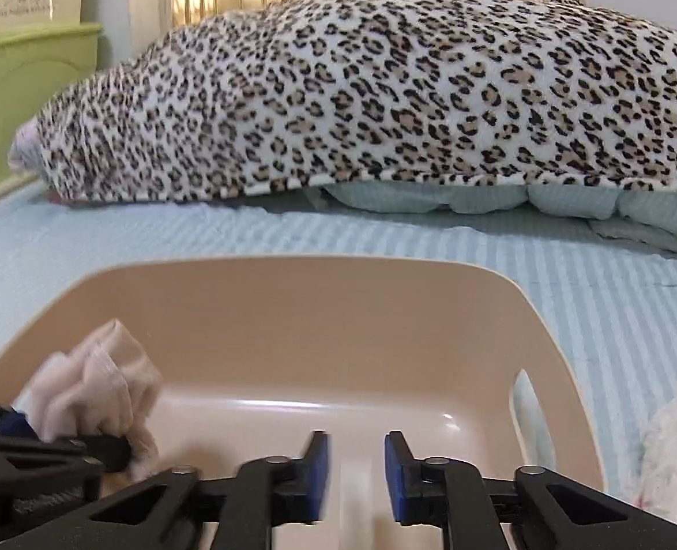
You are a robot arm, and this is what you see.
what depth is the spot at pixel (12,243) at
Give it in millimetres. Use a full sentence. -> The depth of the spot at pixel (12,243) is 646 millimetres.
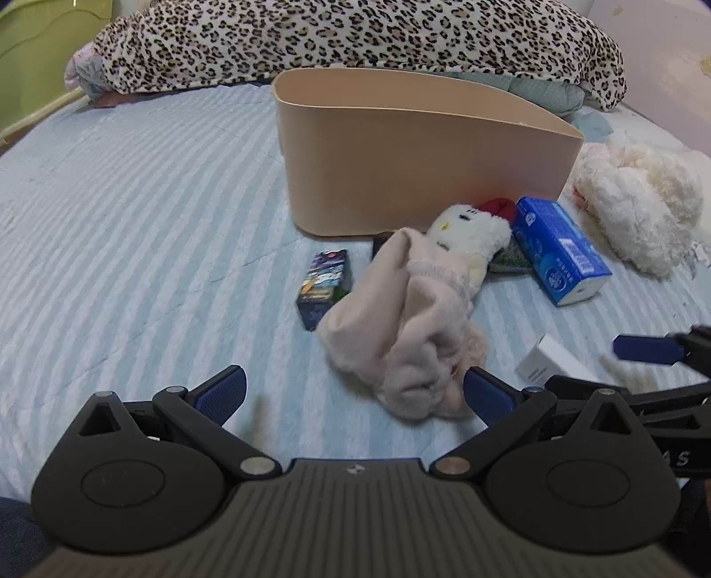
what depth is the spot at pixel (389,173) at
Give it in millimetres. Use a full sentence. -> The depth of the spot at pixel (389,173) is 229 millimetres.
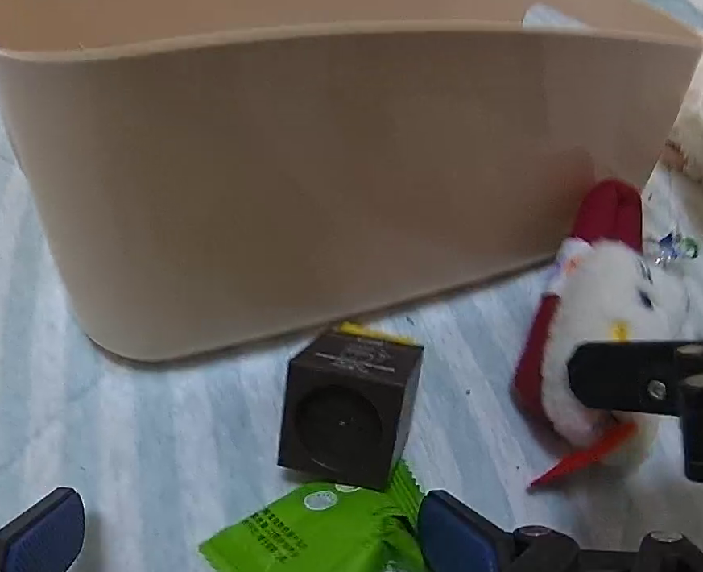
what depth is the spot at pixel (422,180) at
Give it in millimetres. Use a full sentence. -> The depth of the spot at pixel (422,180) is 181 millimetres.
